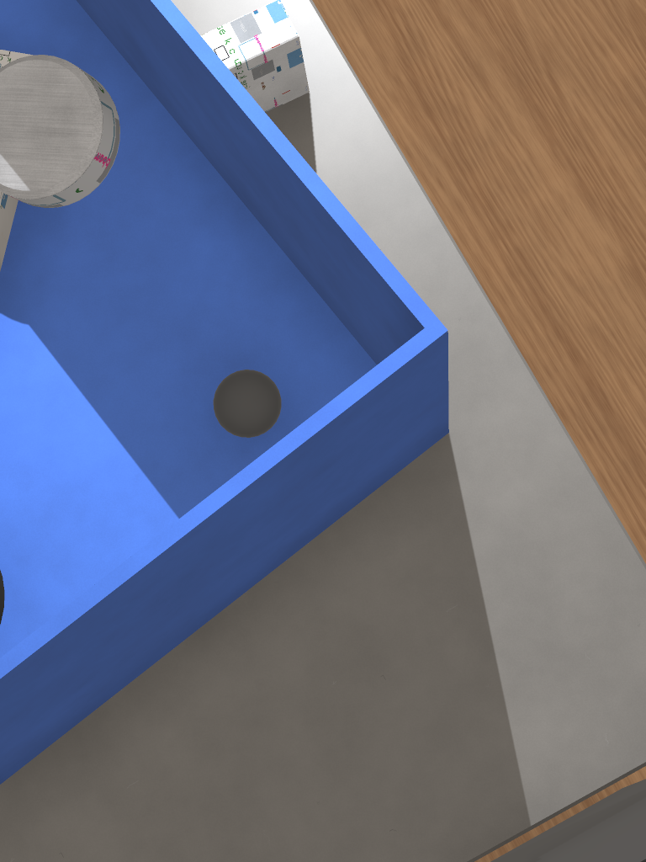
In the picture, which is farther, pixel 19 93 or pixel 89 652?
pixel 19 93

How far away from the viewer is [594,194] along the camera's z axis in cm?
208.7

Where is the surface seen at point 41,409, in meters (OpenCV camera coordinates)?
(-0.169, -0.013, 1.117)

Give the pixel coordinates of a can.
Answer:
(54, 131)

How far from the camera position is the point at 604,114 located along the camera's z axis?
2.108 meters

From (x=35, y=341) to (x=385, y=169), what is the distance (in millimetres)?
237

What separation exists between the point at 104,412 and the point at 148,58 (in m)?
0.210

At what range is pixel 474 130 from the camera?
6.936ft

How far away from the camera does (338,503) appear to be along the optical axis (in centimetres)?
105.5

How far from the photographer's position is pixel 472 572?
1.081 metres

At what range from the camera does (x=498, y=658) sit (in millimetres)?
1069

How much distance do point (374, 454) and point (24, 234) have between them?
28.3 cm

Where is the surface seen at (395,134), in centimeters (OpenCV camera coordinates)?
(8.3, -33.8, 211.9)

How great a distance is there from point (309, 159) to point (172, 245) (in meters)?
0.100

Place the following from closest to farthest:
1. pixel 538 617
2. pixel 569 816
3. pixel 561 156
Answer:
1. pixel 538 617
2. pixel 569 816
3. pixel 561 156

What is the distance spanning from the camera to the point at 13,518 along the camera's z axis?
110.3 centimetres

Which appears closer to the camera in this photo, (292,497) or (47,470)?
(292,497)

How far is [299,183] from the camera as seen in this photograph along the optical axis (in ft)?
3.013
